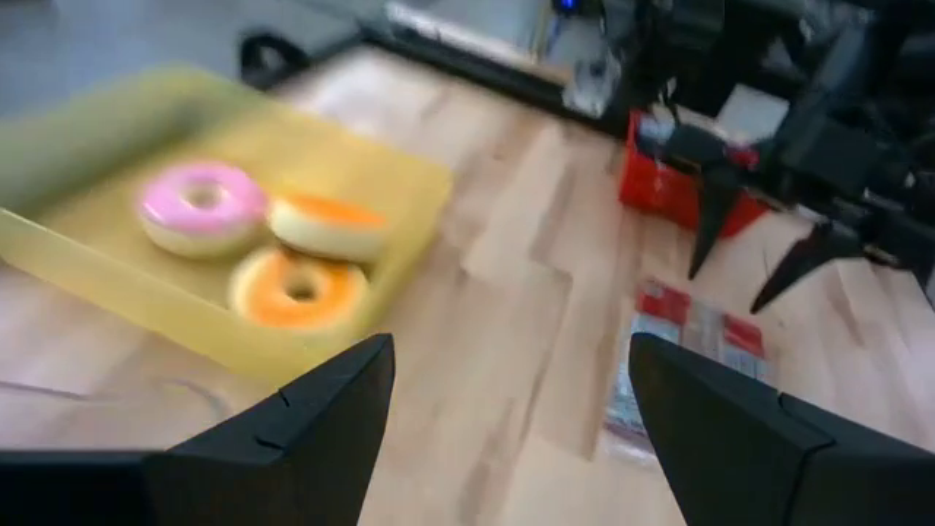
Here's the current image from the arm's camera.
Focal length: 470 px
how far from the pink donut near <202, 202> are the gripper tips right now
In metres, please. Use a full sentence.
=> Measured from the fingertips, the pink donut near <202, 202> is 0.313 metres away.
